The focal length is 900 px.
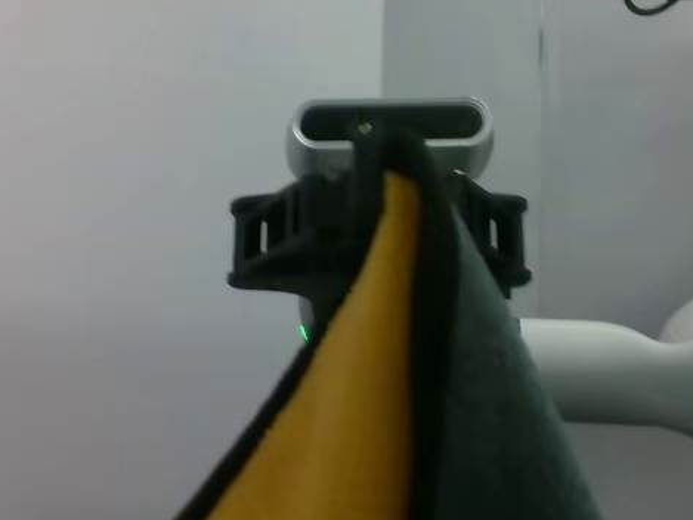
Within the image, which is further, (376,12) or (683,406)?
(376,12)

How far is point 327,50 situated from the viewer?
2.798 feet

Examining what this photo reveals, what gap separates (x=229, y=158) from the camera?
2.750ft

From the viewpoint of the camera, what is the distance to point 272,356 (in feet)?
2.713

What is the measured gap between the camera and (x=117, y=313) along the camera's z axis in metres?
0.817

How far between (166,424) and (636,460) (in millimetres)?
481

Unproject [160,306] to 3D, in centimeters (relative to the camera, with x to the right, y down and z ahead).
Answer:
(-16.9, 4.2, 82.1)

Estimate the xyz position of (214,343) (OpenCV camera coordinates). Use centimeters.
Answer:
(-12.0, 7.6, 82.3)

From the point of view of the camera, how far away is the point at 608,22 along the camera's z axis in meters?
1.224

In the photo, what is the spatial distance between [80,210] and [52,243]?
38 mm

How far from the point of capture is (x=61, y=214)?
81.9cm

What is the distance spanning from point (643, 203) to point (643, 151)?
0.066m

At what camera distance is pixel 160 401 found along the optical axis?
81.5 cm

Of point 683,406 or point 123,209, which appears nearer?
point 683,406

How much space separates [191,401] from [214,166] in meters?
0.216

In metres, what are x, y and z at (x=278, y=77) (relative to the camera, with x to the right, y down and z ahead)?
(-0.064, -0.173, 0.847)

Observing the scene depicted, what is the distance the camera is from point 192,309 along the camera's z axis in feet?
2.703

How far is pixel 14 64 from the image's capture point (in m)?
0.825

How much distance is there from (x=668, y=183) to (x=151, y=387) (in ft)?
2.241

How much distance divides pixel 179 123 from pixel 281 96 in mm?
99

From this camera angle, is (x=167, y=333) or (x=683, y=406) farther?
(x=167, y=333)
